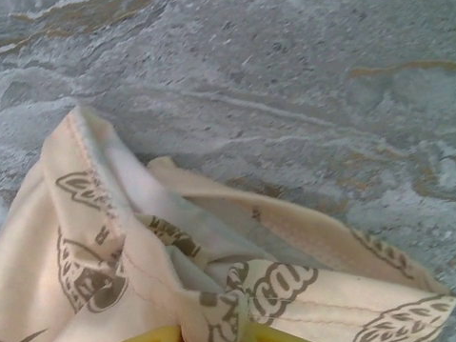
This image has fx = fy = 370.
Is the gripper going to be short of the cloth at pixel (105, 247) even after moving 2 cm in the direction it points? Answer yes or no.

yes

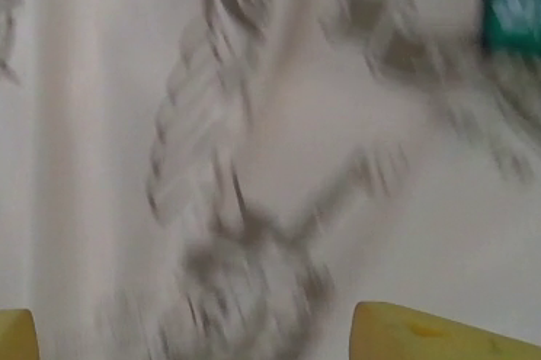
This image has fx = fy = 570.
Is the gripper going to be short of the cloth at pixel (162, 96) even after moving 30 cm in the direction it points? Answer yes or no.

no

